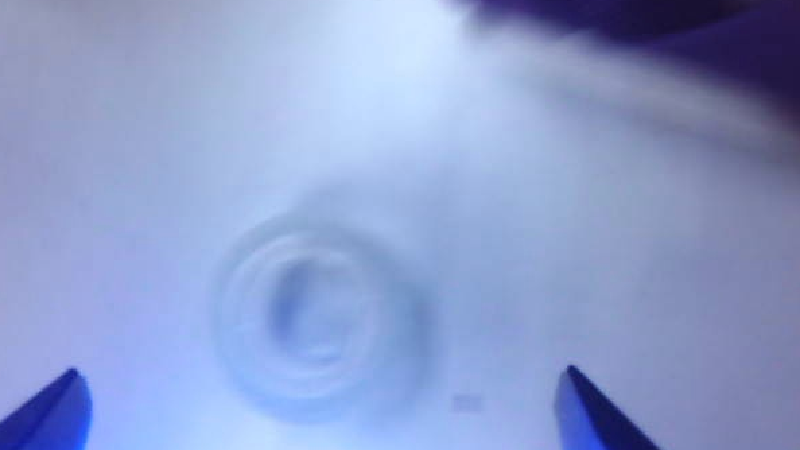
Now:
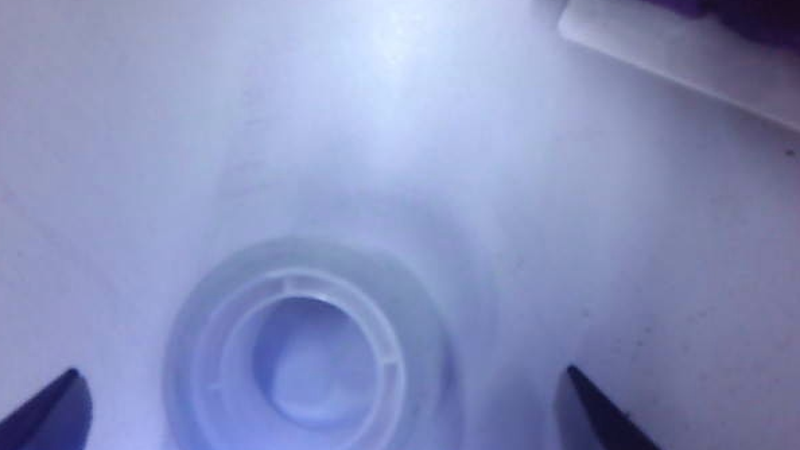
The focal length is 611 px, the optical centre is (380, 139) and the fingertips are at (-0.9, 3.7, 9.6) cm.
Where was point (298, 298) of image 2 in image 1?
[303, 257]
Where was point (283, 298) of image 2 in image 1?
[292, 258]
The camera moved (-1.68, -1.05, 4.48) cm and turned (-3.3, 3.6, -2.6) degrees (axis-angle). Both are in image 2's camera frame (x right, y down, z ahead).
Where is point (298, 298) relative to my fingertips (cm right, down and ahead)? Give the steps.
In image 1: (303, 257)
Lens distortion: small
Without the rotation = (303, 257) rotated by (3.3, -3.6, 2.6) degrees = (260, 217)
Parallax in y = 217 − 298 = -81 px
Pixels from centre = 217 − 139 = 78 px
Depth = (focal length × move down − pixels from centre × move ahead) ÷ parallax = (611 × (-1.05) − 78 × 4.48) ÷ (-81) = (-641.55 − 349.44) ÷ (-81) = -990.99 ÷ (-81) = 12.2 cm
Right of the camera = (x − centre x) × depth ÷ focal length = (298 − 380) × 12.2 ÷ 611 = -1.6 cm
Down from the camera = (y − centre y) × depth ÷ focal length = (298 − 139) × 12.2 ÷ 611 = 3.2 cm
From the fingertips = (right, down, depth) − fingertips = (-1.6, 3.2, 12.2) − (-0.9, 3.7, 9.6) = (-0.7, -0.5, 2.6) cm
Between the fingers? no
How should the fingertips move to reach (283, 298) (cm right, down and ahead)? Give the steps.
In image 1: (292, 258)
Lens distortion: small
Without the rotation = (292, 258) rotated by (3.3, -3.6, 2.6) degrees = (249, 218)
Parallax in y = 218 − 298 = -80 px
Pixels from centre = 218 − 139 = 79 px
Depth = (focal length × move down − pixels from centre × move ahead) ÷ parallax = (611 × (-1.05) − 79 × 4.48) ÷ (-80) = (-641.55 − 353.92) ÷ (-80) = -995.47 ÷ (-80) = 12.4 cm
Right of the camera = (x − centre x) × depth ÷ focal length = (283 − 380) × 12.4 ÷ 611 = -2.0 cm
Down from the camera = (y − centre y) × depth ÷ focal length = (298 − 139) × 12.4 ÷ 611 = 3.2 cm
From the fingertips = (right, down, depth) − fingertips = (-2.0, 3.2, 12.4) − (-0.9, 3.7, 9.6) = (-1.1, -0.5, 2.8) cm
Between the fingers? no
